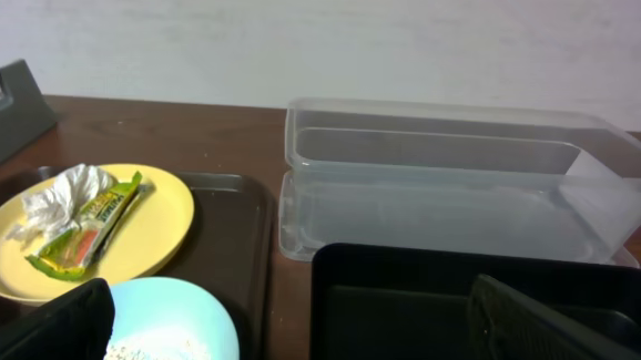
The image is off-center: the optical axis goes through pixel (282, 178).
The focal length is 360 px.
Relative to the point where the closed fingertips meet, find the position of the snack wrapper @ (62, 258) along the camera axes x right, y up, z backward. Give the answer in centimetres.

-18.6, -3.4, -20.8

